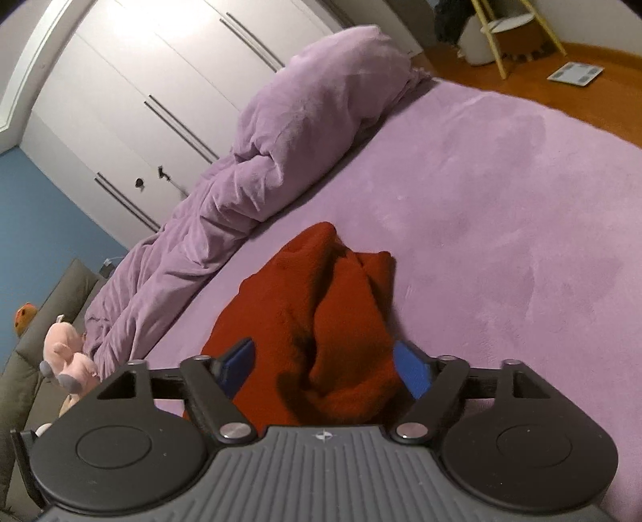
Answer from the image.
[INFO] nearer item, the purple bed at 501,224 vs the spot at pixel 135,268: the purple bed at 501,224
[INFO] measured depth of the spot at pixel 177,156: 188.0 centimetres
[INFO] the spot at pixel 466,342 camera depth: 16.3 centimetres
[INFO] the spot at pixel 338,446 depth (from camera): 5.3 centimetres
